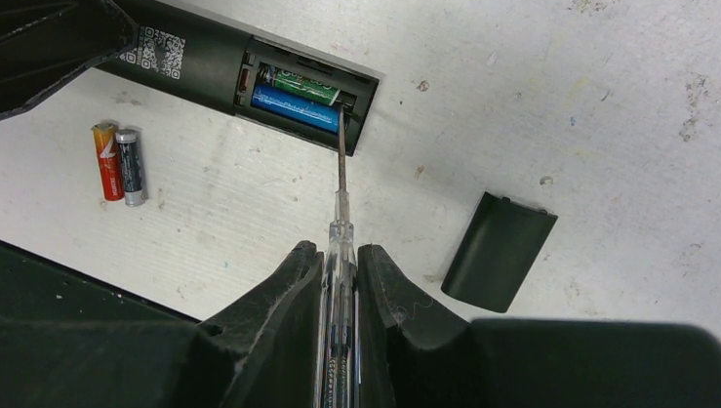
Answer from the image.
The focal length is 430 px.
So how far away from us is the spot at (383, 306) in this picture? 3.3 inches
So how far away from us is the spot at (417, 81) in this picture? 7.8 inches
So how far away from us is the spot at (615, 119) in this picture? 7.8 inches
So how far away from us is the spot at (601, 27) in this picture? 7.1 inches
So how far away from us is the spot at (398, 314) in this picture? 3.1 inches
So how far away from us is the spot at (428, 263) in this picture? 9.5 inches
